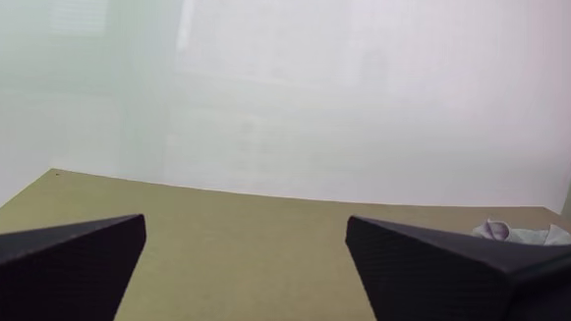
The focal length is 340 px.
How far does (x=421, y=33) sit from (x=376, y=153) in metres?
0.255

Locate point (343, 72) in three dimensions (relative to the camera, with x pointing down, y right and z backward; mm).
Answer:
(-155, 105, -585)

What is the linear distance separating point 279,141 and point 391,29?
0.988 feet

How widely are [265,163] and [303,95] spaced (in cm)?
13.4

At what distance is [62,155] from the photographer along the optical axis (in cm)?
50.1

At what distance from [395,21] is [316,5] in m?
0.161

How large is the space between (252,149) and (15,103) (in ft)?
1.454

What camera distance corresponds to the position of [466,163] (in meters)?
0.702

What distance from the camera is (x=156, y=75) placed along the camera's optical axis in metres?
0.512

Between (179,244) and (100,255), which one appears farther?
(179,244)

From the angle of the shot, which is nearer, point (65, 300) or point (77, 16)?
point (65, 300)

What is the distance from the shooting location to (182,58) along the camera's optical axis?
516mm

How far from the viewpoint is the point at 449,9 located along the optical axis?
60.6cm

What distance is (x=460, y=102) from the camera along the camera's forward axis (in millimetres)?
663

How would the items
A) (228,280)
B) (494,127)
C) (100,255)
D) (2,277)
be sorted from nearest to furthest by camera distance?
(2,277) < (100,255) < (228,280) < (494,127)

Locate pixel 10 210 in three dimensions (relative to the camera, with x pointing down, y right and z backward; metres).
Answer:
(0.074, -0.354, -0.333)

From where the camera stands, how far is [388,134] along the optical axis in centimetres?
63.5

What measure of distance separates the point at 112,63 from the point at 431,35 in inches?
23.73

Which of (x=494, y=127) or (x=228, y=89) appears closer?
(x=228, y=89)

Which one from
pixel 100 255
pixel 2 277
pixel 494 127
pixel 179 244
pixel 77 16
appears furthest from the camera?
pixel 494 127

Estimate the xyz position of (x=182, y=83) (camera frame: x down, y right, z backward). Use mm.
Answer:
(-124, -167, -525)

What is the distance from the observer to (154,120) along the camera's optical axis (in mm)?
528

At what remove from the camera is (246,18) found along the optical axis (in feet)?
1.717
